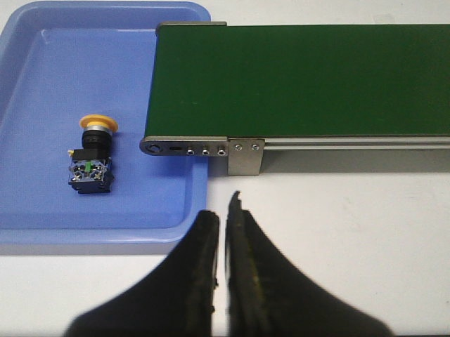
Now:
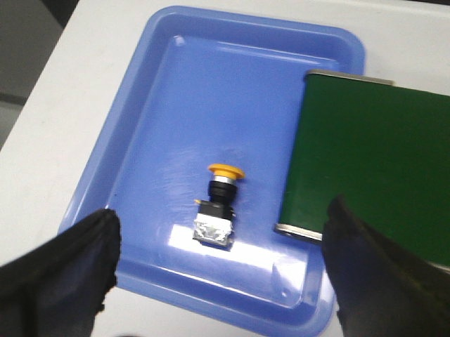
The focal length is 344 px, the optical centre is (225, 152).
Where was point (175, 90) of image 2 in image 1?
[43, 73]
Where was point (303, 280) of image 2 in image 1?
[184, 200]
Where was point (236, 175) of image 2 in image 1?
[108, 123]
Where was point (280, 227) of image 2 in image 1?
[145, 139]
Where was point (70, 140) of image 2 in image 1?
out of view
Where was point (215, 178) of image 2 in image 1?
[87, 129]
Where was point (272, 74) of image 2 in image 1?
[136, 48]
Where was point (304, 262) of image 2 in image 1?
[184, 186]
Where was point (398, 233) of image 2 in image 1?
[243, 123]
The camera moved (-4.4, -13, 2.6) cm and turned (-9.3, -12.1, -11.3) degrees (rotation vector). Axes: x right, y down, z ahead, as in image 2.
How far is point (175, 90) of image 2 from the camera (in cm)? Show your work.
Match in image 1: (43, 73)
Lens distortion: small
Corrected for the turn = (43, 73) rotated by (9.3, 12.1, 11.3) degrees = (143, -7)
Parallax in y = -7 - 90 = -97 px
Pixels from centre = -7 - 152 = -159 px
Depth = (focal length × move down - pixels from centre × move ahead) / parallax = (344 × (-13) - (-159) × 2.6) / (-97) = (-4472 - (-413.4)) / (-97) = -4058.6 / (-97) = 41.8 cm
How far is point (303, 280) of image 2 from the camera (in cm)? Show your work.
Match in image 1: (184, 200)
Lens distortion: small
Corrected for the turn = (184, 200) rotated by (9.3, 12.1, 11.3) degrees = (254, 142)
Parallax in y = 142 - 280 = -138 px
Pixels from centre = 142 - 152 = -10 px
Depth = (focal length × move down - pixels from centre × move ahead) / parallax = (344 × (-13) - (-10) × 2.6) / (-138) = (-4472 - (-26)) / (-138) = -4446 / (-138) = 32.2 cm
